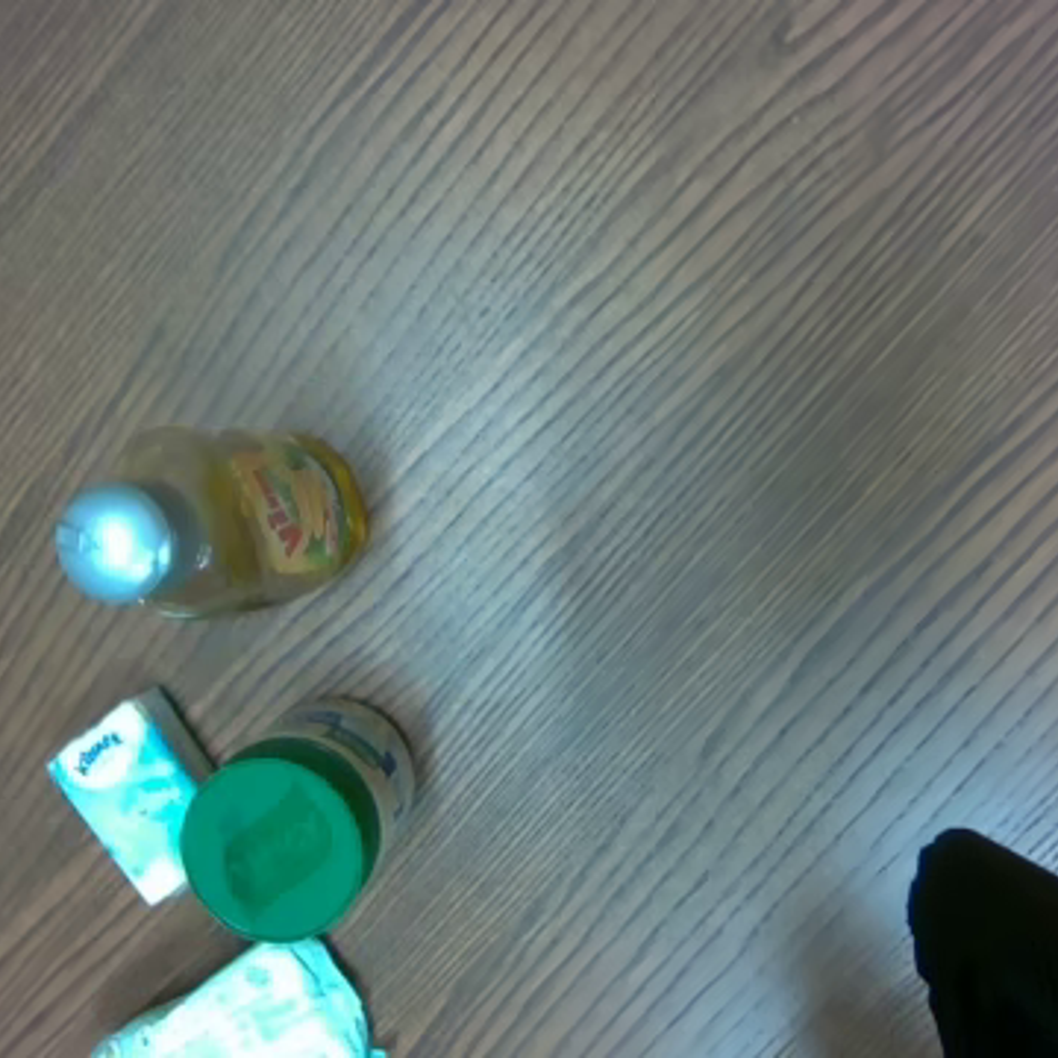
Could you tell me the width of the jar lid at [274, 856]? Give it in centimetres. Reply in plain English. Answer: About 6.4 cm.
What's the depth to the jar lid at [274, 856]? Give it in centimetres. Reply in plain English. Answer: Depth: 32.5 cm.
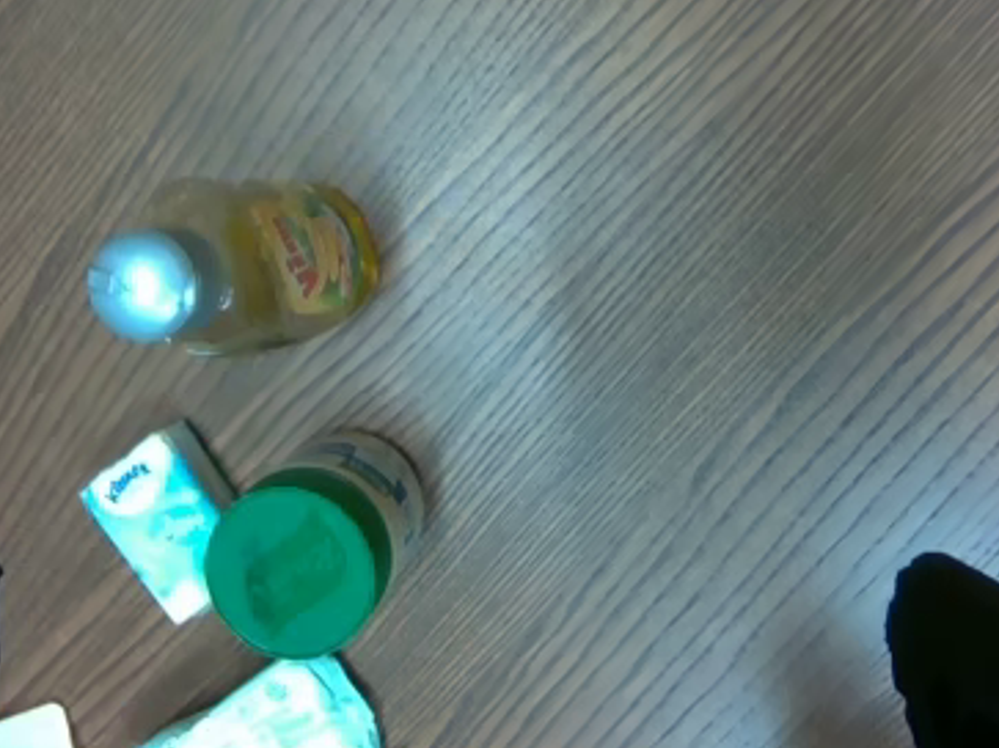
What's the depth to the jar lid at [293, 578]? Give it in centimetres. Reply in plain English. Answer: Depth: 32.5 cm.
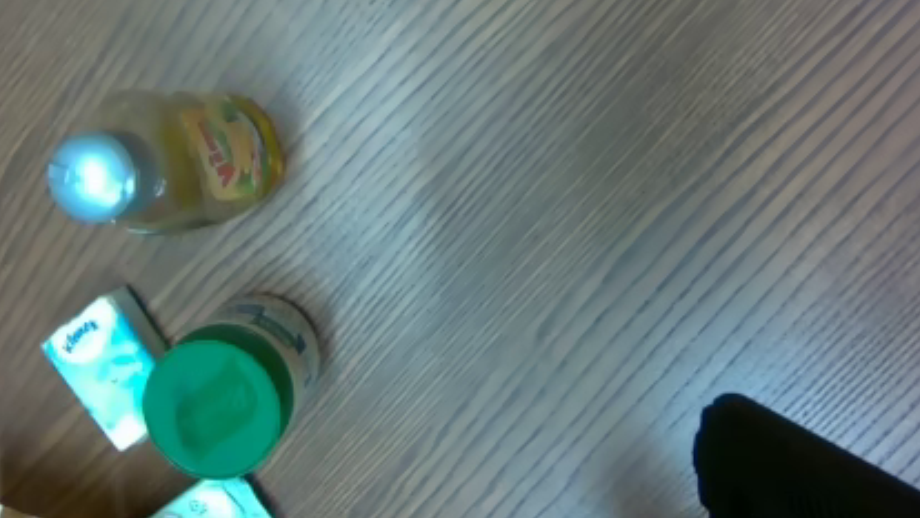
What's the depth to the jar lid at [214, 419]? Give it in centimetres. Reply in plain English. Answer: Depth: 32.4 cm.
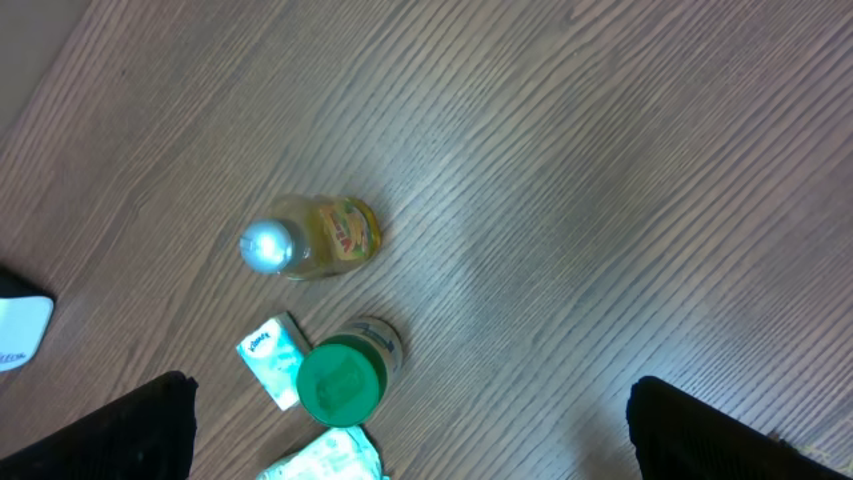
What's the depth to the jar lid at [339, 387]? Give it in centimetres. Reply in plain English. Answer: Depth: 32.4 cm.
